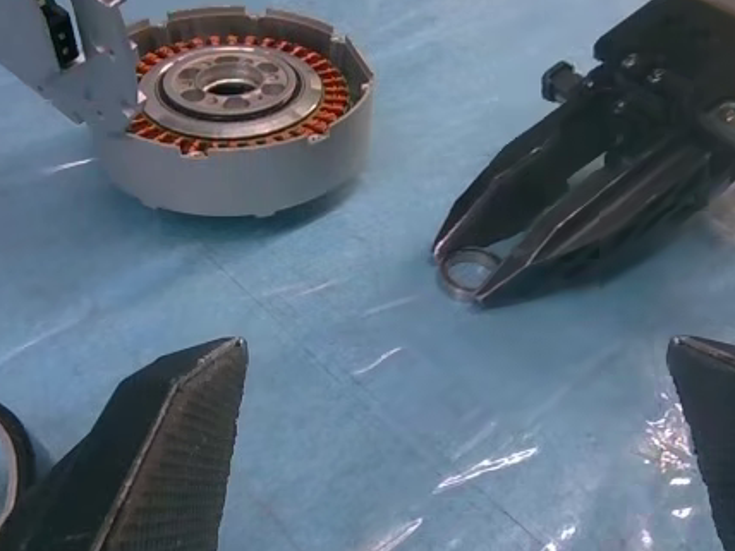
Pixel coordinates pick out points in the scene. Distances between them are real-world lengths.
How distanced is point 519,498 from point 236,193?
4.39 inches

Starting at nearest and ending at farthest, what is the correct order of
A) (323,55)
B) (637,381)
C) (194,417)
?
1. (194,417)
2. (637,381)
3. (323,55)

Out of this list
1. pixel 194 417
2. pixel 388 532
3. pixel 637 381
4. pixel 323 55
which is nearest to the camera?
pixel 194 417

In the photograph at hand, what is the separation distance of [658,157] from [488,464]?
0.322ft

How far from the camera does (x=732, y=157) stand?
179 millimetres

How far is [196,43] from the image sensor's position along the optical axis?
0.753 feet

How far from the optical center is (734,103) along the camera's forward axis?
17.8 cm

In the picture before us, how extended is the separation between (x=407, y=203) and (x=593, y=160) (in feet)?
0.213

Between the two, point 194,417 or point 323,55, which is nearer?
point 194,417

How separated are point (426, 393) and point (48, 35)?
12.1cm

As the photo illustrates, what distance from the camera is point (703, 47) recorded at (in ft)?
0.604

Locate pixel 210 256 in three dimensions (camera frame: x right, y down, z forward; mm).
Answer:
(-47, -5, 204)

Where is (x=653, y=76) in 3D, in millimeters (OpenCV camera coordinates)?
(80, -56, 187)

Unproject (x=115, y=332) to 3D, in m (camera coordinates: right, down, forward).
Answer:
(-0.067, 0.015, 0.181)

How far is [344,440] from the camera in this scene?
0.162 meters

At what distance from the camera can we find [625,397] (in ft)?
0.578

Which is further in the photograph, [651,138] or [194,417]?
[651,138]

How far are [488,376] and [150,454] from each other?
0.402ft

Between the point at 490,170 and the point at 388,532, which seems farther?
the point at 490,170

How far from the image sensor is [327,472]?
156 millimetres

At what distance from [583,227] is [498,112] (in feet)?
0.345

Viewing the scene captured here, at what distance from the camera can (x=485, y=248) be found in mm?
208

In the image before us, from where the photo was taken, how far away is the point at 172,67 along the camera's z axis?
0.216m
